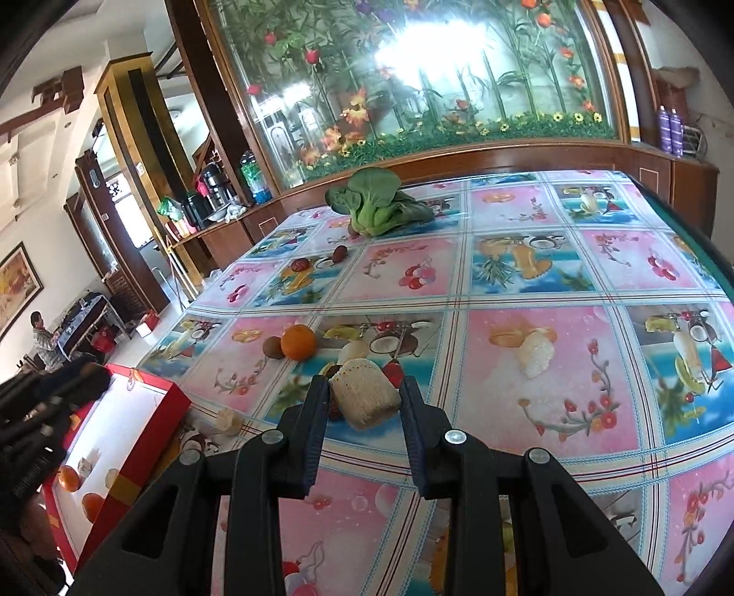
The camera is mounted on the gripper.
What does the orange at pixel x=299, y=346 measure across in metres? Format: JSON
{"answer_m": 0.032}
please estimate depth for the orange at pixel x=299, y=346
I need it in metres. Format: JSON
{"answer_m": 0.233}
